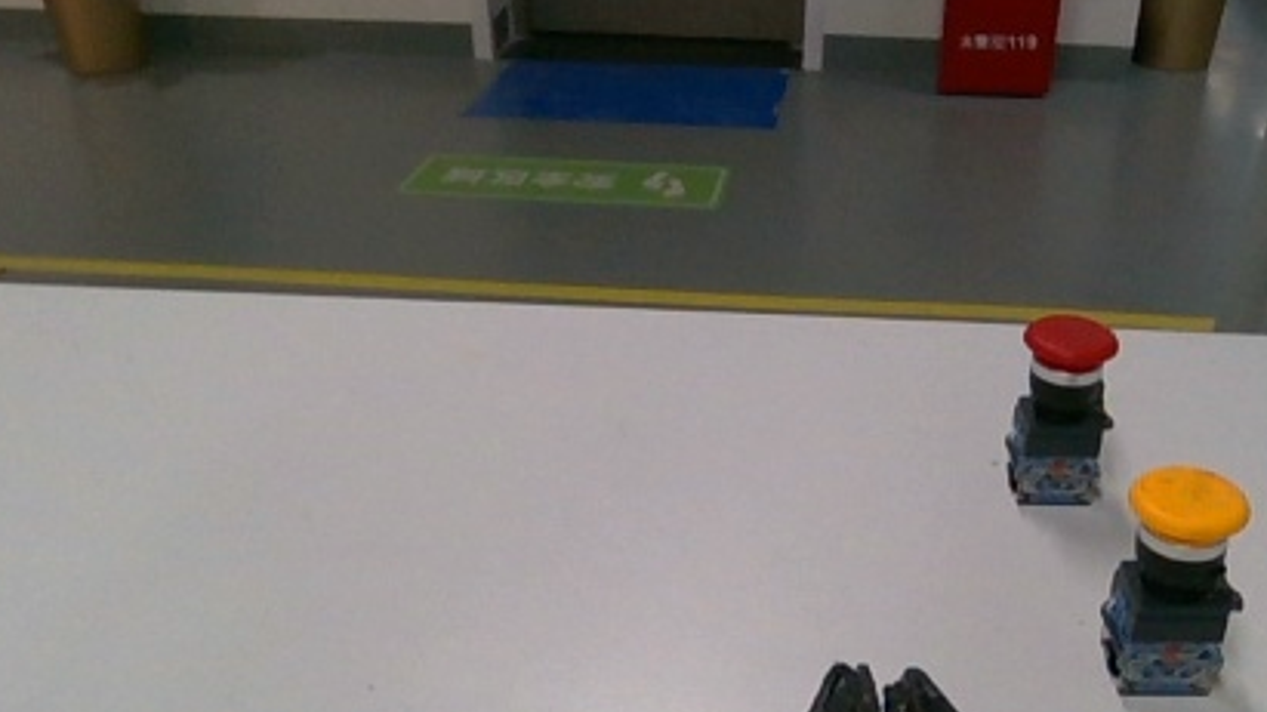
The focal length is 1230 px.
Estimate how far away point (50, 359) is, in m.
0.622
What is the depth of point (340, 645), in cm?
43.9
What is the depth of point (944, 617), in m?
0.455
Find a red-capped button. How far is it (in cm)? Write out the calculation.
Position in the image: (1071, 343)
Opposite edges: (1028, 343), (1117, 343)
Apparent size = 1117 − 1028 = 89 px
True size ≈ 3.5 cm
Distance from the camera = focal length × true size / apparent size = 1230 × 3.5 / 89 = 48.4 cm
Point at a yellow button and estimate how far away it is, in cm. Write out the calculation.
Position in the image: (1194, 507)
Opposite edges: (1132, 505), (1246, 505)
Apparent size = 1246 − 1132 = 114 px
True size ≈ 3.5 cm
Distance from the camera = focal length × true size / apparent size = 1230 × 3.5 / 114 = 37.8 cm
